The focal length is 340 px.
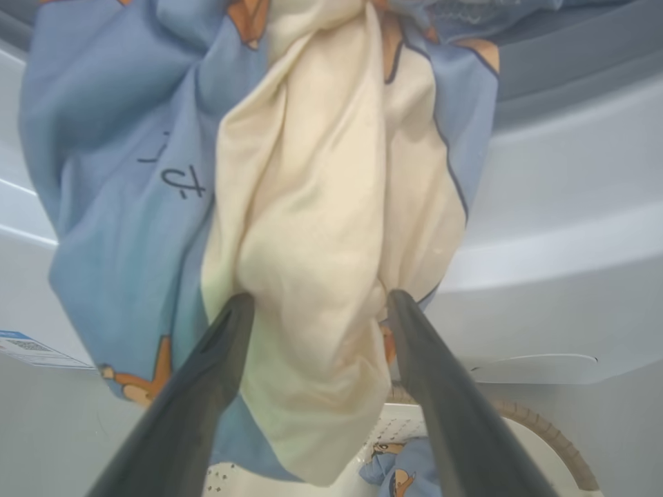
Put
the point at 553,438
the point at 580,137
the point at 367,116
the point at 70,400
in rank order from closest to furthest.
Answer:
the point at 367,116 → the point at 580,137 → the point at 553,438 → the point at 70,400

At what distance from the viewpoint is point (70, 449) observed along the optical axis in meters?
0.309

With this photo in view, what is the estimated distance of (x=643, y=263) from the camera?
138 millimetres

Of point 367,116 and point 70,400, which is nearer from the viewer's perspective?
point 367,116

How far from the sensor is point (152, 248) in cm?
8.5

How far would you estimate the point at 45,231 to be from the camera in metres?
0.133

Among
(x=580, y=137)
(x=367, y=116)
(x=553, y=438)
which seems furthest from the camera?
(x=553, y=438)

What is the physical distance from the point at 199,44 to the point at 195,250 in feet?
0.164

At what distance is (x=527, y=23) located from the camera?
0.079 m

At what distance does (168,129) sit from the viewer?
0.083 metres

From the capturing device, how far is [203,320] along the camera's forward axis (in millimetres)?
92

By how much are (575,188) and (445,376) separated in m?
0.102

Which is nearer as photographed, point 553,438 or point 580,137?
point 580,137

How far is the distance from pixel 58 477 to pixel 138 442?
0.367 meters

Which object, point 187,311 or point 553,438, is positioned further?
point 553,438

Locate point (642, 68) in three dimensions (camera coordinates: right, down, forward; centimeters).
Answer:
(8.5, -4.9, 8.7)

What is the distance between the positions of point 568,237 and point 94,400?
420 millimetres

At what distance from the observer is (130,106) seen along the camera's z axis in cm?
8.2

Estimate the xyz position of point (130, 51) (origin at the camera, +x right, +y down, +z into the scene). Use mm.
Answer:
(-47, -46, 75)

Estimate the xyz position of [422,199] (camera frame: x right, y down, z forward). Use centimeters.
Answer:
(2.8, -1.5, 10.5)

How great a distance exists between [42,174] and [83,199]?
0.012 m

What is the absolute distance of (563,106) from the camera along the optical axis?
0.328 feet

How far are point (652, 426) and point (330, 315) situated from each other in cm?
44.5
